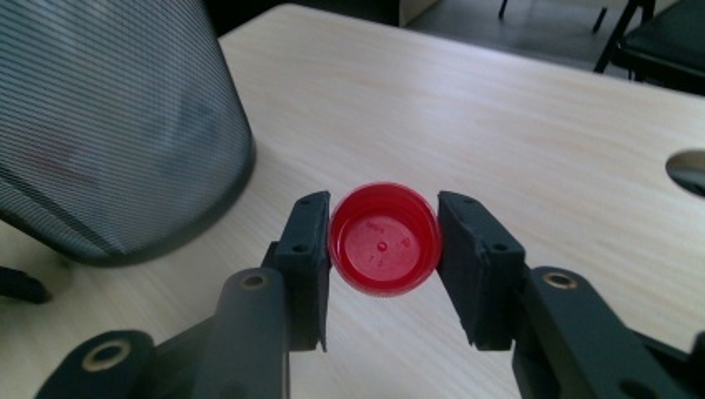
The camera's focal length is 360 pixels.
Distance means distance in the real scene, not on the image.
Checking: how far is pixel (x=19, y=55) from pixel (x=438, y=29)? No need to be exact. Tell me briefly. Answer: roughly 191 centimetres
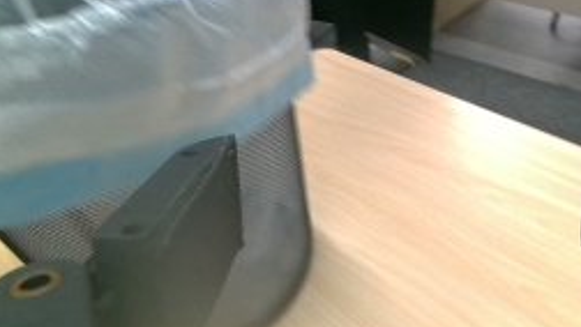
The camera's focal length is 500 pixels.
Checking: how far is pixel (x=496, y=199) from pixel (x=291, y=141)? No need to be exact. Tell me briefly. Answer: roughly 21 centimetres
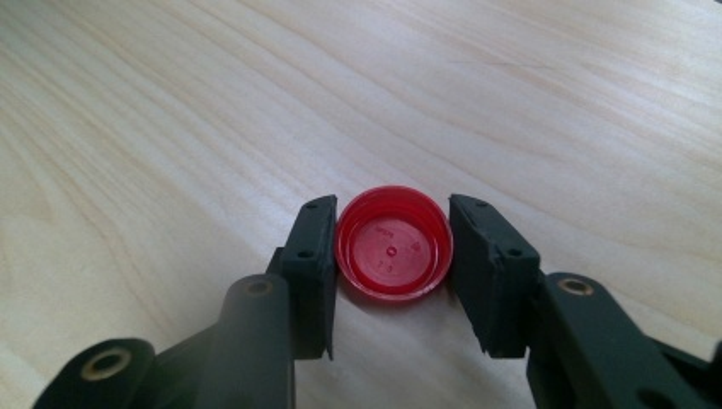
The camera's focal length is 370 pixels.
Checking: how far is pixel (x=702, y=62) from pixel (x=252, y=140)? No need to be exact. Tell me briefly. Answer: roughly 18 centimetres
